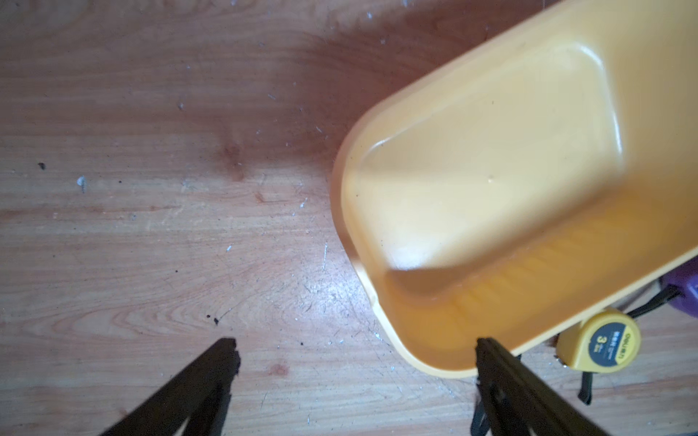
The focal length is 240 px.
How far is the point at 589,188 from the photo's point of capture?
0.686 feet

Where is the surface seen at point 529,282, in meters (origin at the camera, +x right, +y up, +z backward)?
(0.138, -0.051, -0.189)

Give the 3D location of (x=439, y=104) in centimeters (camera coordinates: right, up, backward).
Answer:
(6.7, 7.7, -18.5)

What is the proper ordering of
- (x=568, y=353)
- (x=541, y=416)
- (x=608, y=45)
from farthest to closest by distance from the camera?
(x=568, y=353), (x=608, y=45), (x=541, y=416)

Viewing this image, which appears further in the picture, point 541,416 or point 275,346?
point 275,346

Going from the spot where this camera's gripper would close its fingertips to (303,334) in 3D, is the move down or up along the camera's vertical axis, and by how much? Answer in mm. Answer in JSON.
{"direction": "down", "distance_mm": 47}

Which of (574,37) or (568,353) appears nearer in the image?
(574,37)

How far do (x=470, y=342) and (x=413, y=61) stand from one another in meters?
0.192

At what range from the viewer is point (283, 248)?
0.194 m

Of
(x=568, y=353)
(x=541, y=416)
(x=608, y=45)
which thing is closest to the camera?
(x=541, y=416)

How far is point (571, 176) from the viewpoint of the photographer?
0.205 meters

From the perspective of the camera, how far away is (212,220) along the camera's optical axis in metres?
0.185

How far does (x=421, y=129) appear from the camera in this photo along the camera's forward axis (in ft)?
0.616

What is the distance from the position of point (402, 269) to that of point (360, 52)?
0.159 m

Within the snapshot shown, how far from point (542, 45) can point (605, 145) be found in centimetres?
9.7

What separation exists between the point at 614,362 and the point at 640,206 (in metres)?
0.130

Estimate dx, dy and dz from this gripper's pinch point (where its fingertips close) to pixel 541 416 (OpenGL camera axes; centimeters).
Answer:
(4.7, 0.3, 3.5)

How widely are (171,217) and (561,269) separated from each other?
0.977 ft

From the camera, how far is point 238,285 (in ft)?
0.642

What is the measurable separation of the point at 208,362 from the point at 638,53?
0.307 m

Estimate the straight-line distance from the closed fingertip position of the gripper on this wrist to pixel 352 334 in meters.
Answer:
0.128

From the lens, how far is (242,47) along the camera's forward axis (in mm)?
167

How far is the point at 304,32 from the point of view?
0.553ft

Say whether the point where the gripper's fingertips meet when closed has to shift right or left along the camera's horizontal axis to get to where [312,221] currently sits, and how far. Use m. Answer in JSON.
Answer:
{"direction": "left", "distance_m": 0.031}

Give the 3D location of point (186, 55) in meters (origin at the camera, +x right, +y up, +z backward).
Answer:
(-0.111, 0.099, -0.164)

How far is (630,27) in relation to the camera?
6.59 inches

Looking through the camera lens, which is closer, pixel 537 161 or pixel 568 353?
pixel 537 161
